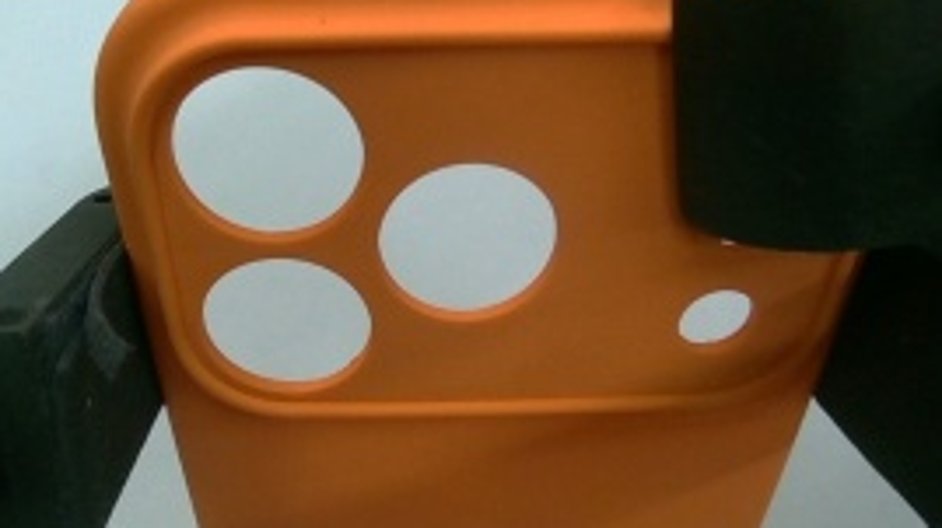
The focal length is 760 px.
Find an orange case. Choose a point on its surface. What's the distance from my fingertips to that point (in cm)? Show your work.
Where the fingertips would meet: pixel (463, 256), depth ≈ 11.4 cm
Orange case: pixel (516, 477), depth ≈ 8.7 cm
Ahead = object depth − fingertip depth = 8.7 − 11.4 = -2.7 cm
Right of the fingertips ≈ 0.4 cm
Down from the fingertips ≈ 2.4 cm
Distance = √(ahead² + right² + down²) = √((-2.7)² + 0.4² + 2.4²) = 3.6 cm
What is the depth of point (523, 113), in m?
0.06
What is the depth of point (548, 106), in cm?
6.1
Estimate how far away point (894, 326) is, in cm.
7.3
